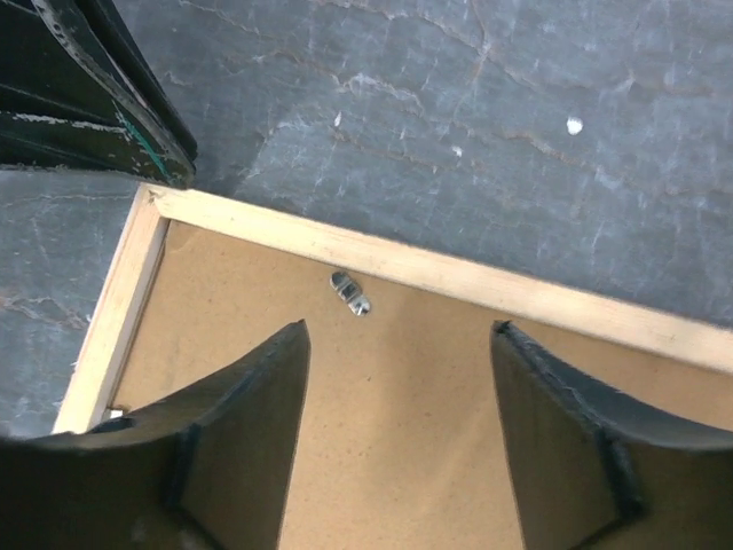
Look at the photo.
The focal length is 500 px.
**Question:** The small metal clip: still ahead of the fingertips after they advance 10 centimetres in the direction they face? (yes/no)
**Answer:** No

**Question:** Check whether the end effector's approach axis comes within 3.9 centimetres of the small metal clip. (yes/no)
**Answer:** No

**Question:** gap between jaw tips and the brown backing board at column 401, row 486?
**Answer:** 9.2 centimetres

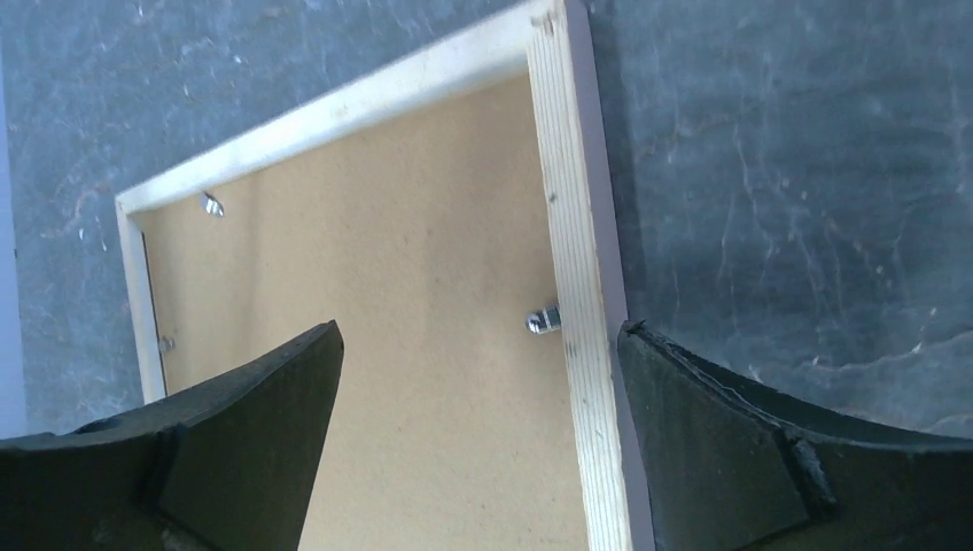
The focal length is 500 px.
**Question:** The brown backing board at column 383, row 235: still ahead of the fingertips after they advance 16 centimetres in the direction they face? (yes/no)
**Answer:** No

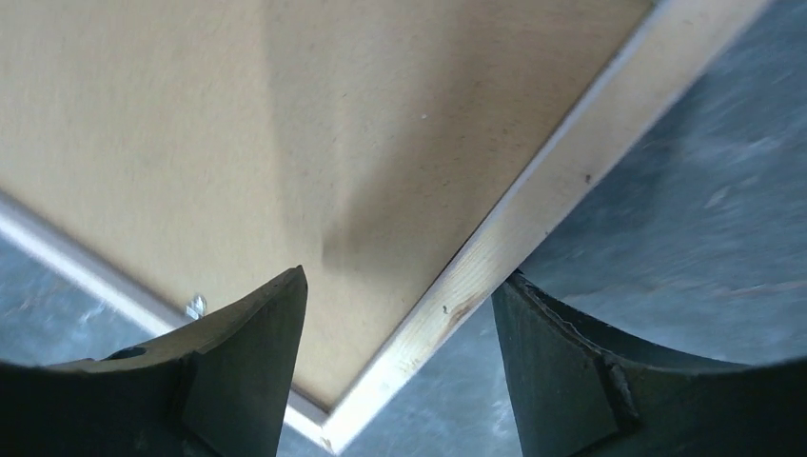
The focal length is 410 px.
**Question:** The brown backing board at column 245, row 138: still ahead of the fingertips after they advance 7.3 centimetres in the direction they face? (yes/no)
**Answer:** No

